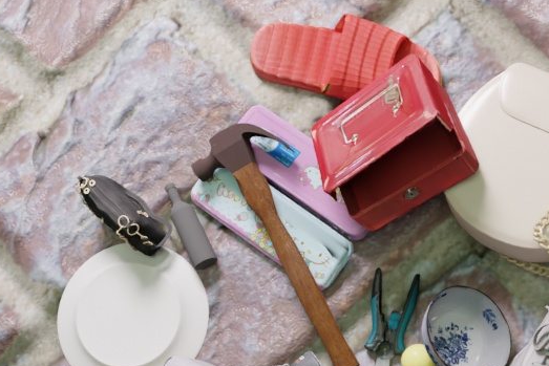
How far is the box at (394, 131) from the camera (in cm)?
107.8
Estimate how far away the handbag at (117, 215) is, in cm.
115.1
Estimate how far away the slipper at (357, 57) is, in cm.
117.3
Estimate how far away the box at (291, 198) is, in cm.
116.5
